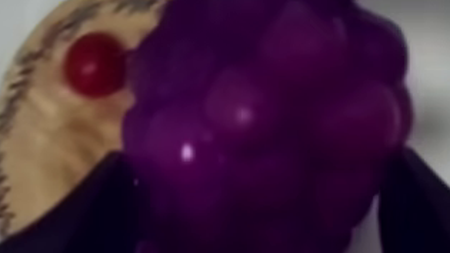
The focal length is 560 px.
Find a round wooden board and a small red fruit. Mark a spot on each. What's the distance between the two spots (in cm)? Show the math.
Round wooden board: at (56, 127), depth ≈ 42.1 cm
Small red fruit: at (96, 59), depth ≈ 37.4 cm
Gap across the image ≈ 7.8 cm
Depth gap = 42.1 - 37.4 = 4.7 cm
Straight-line distance = √(gap across the image² + depth gap²) = √(7.8² + 4.7²) = 9.1 cm
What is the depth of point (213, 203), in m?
0.103
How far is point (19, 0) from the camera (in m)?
0.445
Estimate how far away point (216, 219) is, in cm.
10.4
